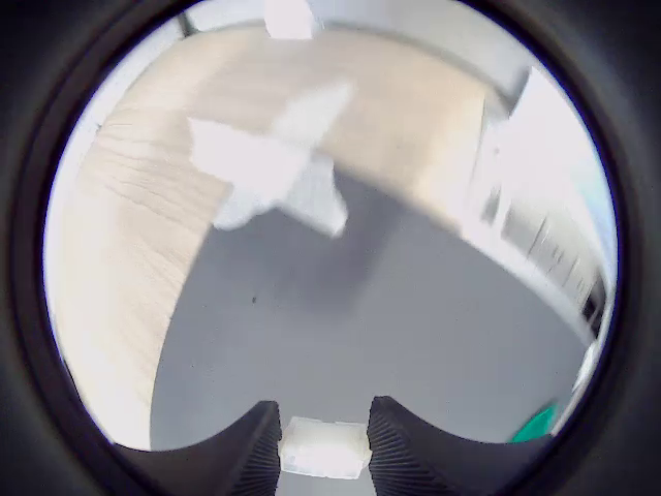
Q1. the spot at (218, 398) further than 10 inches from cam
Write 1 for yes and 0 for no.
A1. 0

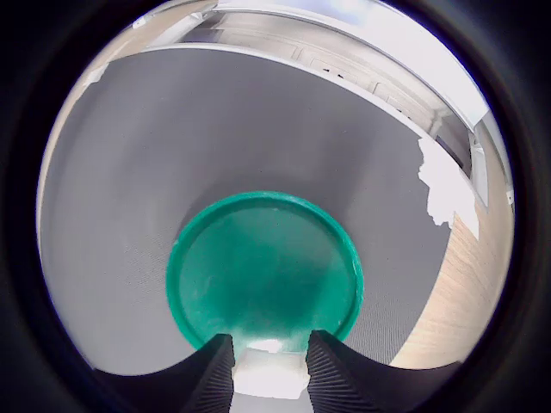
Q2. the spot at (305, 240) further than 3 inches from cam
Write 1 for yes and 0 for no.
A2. 1

